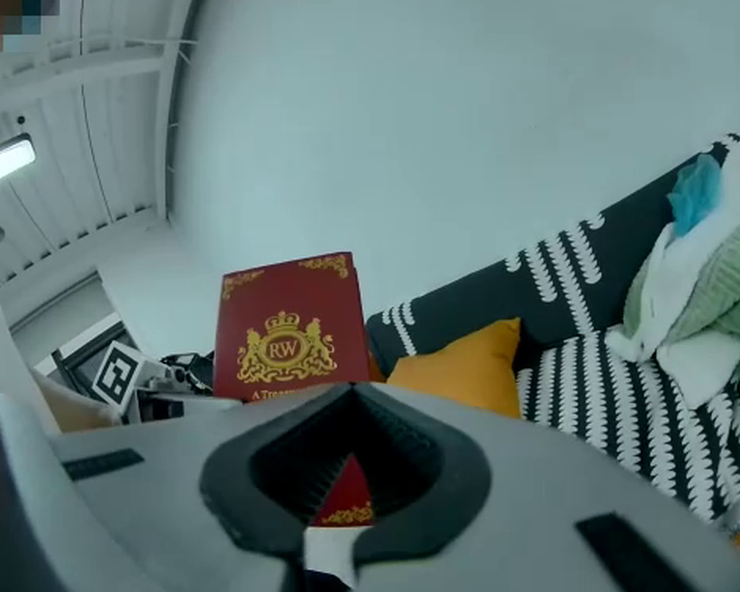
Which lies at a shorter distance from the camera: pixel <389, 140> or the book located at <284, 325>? The book located at <284, 325>.
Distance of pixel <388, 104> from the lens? Approx. 23.9 inches.
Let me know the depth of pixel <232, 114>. Approx. 35.8 inches.
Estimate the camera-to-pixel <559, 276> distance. Approx. 22.3 inches.
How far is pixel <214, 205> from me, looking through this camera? Approx. 55.7 inches.
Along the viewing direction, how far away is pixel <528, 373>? Approx. 25.1 inches.
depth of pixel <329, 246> Approx. 42.7 inches.
